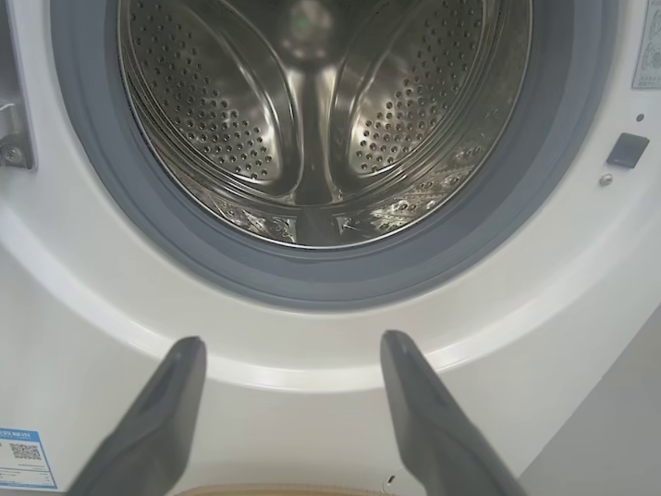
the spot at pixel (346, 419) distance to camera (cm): 41.6
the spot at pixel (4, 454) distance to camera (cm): 39.7
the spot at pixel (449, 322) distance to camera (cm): 38.8
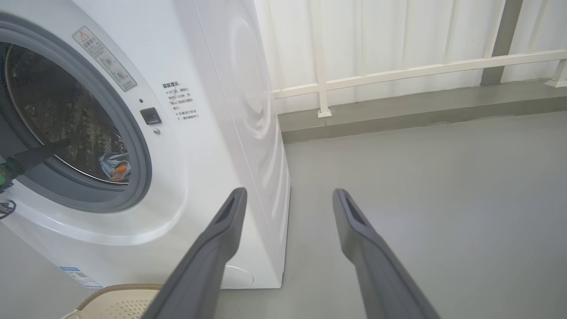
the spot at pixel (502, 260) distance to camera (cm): 47.3
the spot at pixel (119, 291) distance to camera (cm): 46.7
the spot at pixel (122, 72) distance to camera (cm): 26.4
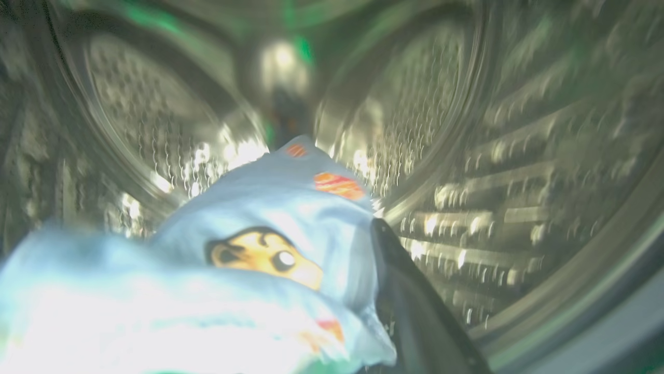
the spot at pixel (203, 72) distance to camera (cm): 27.0
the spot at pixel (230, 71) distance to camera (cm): 26.6
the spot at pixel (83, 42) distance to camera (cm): 23.8
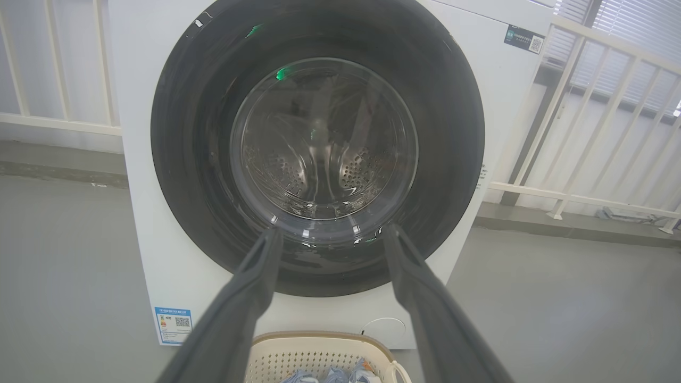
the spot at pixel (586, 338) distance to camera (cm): 79.0
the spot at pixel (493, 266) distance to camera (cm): 109.2
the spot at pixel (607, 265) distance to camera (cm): 126.3
